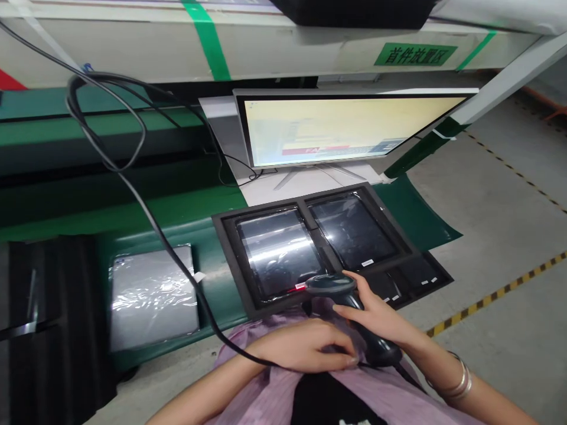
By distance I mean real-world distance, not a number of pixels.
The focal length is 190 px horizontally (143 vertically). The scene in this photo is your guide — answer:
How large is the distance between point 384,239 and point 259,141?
0.426 m

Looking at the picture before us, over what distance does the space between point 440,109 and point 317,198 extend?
350 millimetres

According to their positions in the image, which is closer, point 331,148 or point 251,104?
point 251,104

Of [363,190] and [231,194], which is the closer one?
[363,190]

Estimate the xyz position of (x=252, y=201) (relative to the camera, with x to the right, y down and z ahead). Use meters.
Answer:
(-0.089, -0.042, 0.568)

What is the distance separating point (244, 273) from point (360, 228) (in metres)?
0.315

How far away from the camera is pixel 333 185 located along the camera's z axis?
1.969 feet

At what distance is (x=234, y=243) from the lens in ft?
1.471

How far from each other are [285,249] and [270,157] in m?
0.727

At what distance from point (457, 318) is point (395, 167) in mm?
1548

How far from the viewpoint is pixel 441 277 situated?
75.7cm

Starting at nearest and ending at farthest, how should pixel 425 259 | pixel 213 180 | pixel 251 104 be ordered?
pixel 251 104, pixel 213 180, pixel 425 259

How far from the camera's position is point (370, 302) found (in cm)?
27.1

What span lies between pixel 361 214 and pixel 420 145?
0.958ft

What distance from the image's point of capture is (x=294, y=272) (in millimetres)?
415

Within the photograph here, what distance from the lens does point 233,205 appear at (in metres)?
0.575

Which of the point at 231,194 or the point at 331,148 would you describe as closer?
the point at 331,148

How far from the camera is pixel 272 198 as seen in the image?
0.574m

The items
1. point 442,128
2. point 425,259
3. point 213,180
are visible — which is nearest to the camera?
point 442,128

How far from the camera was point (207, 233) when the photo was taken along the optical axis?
53.4cm

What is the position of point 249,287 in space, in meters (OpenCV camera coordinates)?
(-0.070, 0.209, 0.405)

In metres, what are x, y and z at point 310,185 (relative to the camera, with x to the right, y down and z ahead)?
(0.088, -0.112, 0.595)

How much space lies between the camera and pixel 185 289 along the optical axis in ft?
1.493
